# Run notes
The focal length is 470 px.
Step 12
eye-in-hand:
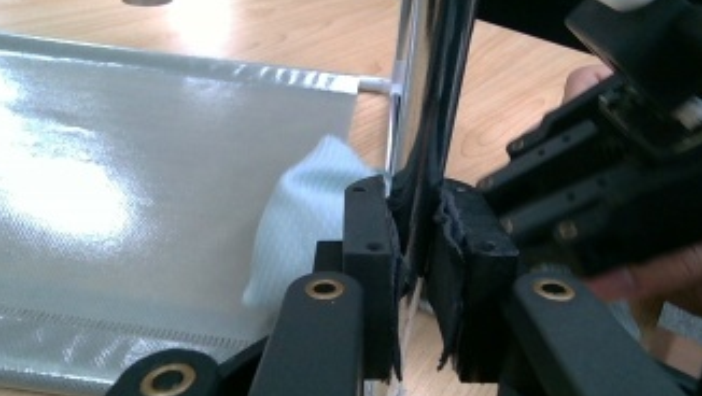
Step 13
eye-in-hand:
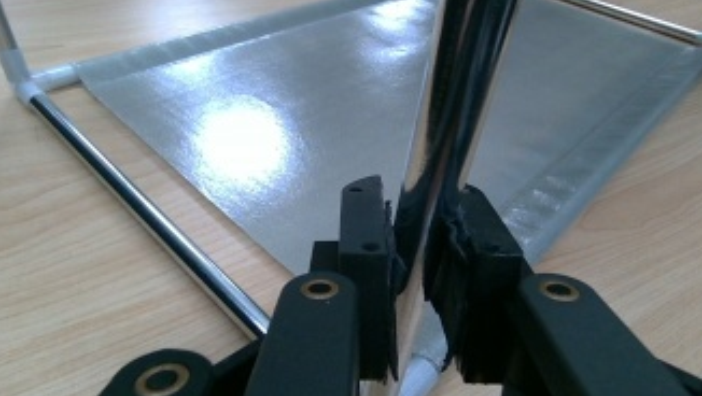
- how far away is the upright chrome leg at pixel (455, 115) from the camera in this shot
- Depth: 8.0cm.
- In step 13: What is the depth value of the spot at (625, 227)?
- Close to 22.4cm.
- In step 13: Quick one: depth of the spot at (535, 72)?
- The spot at (535, 72) sits about 34.8cm away.
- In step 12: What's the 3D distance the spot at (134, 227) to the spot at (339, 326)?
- I get 18.7cm.
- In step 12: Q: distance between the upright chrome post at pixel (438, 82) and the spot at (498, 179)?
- Roughly 10.5cm.
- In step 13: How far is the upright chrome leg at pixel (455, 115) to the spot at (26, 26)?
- About 36.9cm.
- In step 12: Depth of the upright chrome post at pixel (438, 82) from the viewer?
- Roughly 8.2cm.
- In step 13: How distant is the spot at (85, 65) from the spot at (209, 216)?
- About 16.0cm, straight-line.
